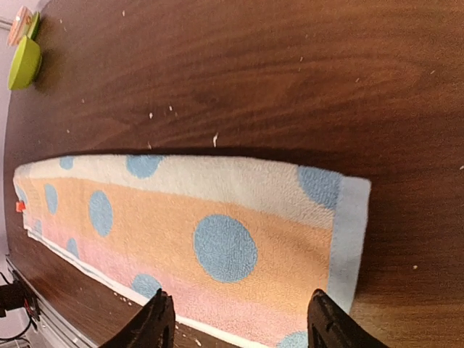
Q: Distance between end-effector fingertips and the towel at <239, 235>?
A: Looks like 54 mm.
